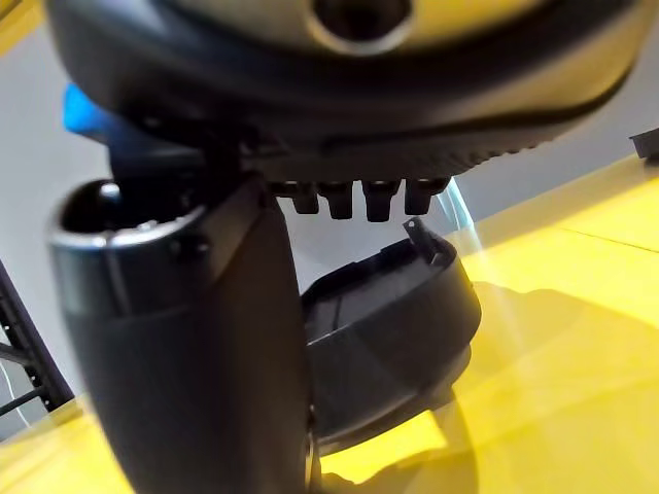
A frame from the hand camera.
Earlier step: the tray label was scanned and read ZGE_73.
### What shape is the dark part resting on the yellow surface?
It has a rounded, curved outer wall with a small tab sticking up from its rim.

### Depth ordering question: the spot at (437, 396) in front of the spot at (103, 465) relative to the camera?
yes

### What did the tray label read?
It read ZGE_73.

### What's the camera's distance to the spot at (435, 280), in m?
0.134

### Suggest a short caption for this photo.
Black plastic part on a glossy yellow surface

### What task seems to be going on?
The gripper seems to be handling or approaching a dark plastic part on a yellow surface.

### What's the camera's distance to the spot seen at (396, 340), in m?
0.124

